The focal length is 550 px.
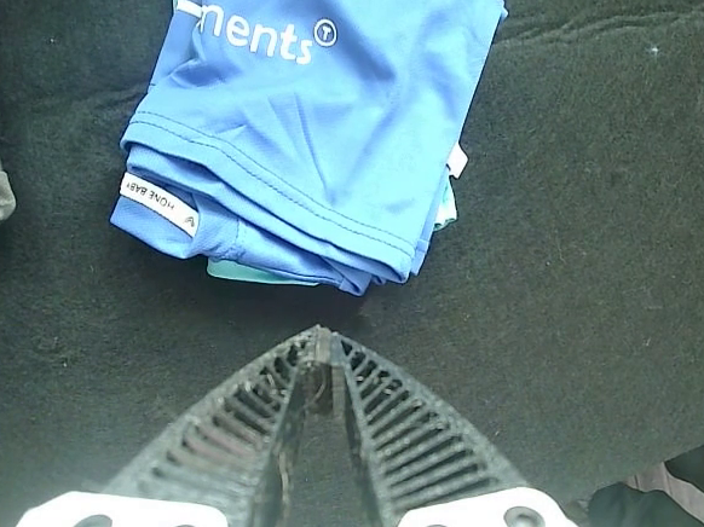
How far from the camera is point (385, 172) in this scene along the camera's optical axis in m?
0.288

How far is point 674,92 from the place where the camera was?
15.80 inches

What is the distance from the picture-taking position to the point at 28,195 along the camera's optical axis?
274 millimetres

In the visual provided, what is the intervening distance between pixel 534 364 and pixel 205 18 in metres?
0.284

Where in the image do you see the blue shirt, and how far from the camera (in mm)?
(316, 123), 276 mm

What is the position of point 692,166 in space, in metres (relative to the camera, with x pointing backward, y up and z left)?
(-0.406, 0.071, -0.249)

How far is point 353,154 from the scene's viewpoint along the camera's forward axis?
283 millimetres

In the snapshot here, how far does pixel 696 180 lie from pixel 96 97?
40.5 centimetres

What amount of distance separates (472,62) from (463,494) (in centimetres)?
26.1

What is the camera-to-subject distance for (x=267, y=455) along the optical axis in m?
0.092

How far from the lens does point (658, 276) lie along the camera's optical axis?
39.5 centimetres

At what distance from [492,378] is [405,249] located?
0.123m

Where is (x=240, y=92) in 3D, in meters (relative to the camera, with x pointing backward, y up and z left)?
(-0.266, 0.083, 0.054)

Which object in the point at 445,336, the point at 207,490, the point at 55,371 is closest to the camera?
the point at 207,490

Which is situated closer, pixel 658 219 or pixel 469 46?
pixel 469 46

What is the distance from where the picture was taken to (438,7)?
28.9 centimetres

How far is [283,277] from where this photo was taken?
289 millimetres

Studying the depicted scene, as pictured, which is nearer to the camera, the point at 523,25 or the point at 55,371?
the point at 55,371
